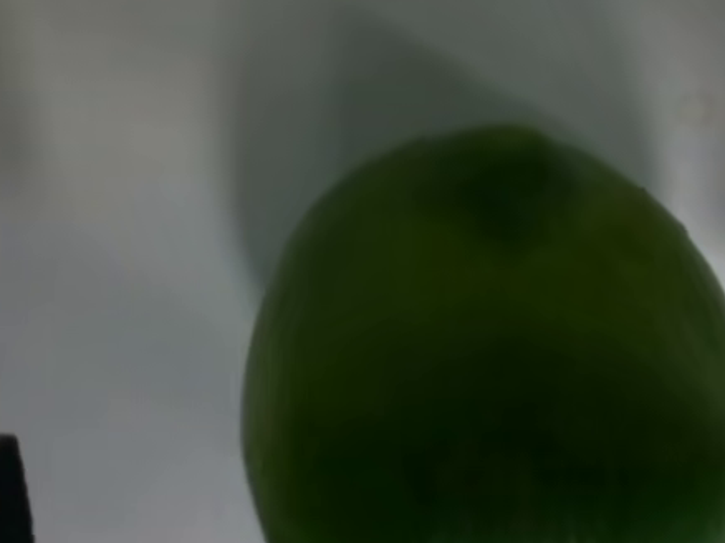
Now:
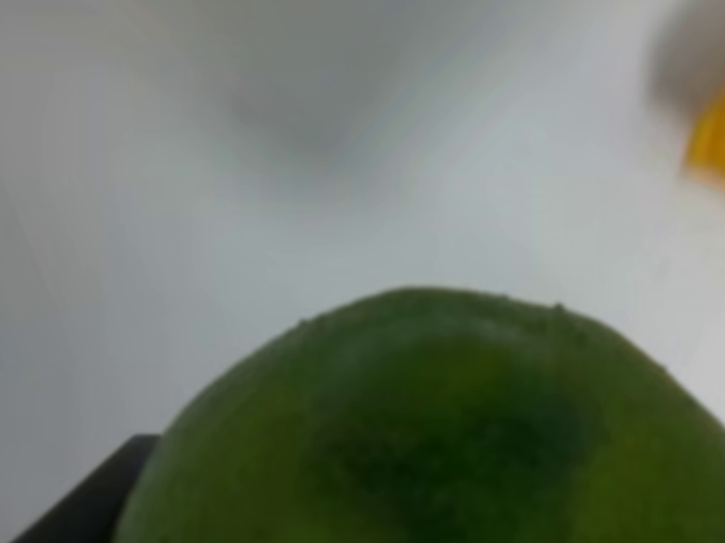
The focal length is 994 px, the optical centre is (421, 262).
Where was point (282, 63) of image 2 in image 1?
out of view
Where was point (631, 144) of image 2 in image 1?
out of view
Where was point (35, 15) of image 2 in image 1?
out of view
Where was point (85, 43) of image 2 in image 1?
out of view
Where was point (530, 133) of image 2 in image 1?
out of view
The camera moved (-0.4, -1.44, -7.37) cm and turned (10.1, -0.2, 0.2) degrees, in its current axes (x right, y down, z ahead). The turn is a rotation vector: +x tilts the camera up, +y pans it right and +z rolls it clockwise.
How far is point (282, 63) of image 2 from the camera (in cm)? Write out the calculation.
Same point in image 1: out of view, so can't triangulate
Depth: about 19.8 cm
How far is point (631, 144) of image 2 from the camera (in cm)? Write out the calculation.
Same point in image 1: out of view, so can't triangulate
Depth: about 19.5 cm
